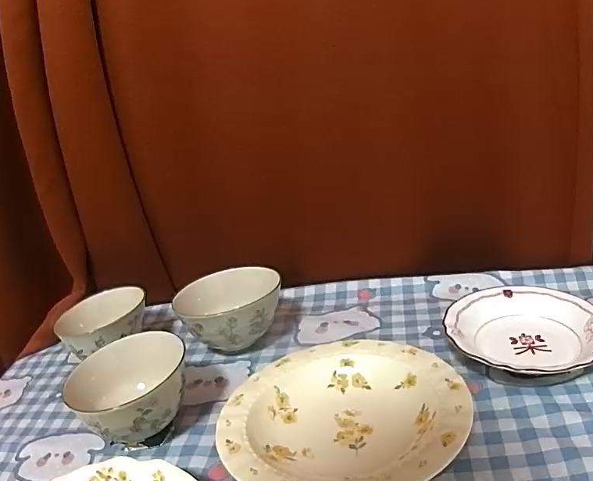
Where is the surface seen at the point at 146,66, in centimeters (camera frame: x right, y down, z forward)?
(-20.2, -23.3, 58.3)

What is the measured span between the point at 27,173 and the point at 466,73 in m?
0.655

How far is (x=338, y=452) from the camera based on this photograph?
1.138 feet

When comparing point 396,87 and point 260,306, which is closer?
point 260,306

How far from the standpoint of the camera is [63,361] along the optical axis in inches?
23.91

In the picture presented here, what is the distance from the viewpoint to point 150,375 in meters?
0.448

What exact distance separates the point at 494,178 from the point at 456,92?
12.2 cm

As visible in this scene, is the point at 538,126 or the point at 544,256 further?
the point at 544,256

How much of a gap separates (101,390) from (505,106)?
546 mm

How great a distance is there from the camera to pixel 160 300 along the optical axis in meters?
0.712

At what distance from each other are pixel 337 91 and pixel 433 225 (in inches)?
8.44

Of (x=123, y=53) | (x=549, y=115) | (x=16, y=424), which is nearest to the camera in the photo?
(x=16, y=424)

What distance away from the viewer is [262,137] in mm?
604

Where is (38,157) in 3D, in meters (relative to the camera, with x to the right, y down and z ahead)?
(-0.362, -0.135, 0.600)

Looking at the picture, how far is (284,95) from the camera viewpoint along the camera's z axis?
579 millimetres

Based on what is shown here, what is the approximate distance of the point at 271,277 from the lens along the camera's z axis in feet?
1.838

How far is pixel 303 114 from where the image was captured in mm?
585

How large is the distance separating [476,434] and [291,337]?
26.0 cm

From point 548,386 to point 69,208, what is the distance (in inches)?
25.28

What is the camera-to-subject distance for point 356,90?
564 mm

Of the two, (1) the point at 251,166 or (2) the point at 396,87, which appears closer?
(2) the point at 396,87

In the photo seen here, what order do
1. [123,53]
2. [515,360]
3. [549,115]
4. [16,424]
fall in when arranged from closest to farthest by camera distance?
1. [515,360]
2. [16,424]
3. [549,115]
4. [123,53]

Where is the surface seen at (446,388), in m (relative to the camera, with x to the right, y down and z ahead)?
(0.120, 0.118, 0.359)
